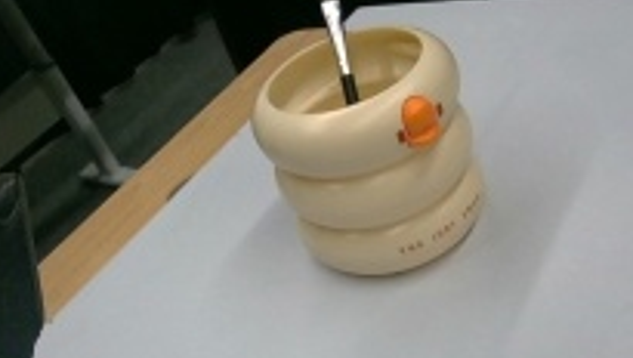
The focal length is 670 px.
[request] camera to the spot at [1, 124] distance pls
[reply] 172 cm.
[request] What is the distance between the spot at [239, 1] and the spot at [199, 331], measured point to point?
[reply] 125 cm.
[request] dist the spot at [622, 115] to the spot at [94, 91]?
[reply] 231 cm.
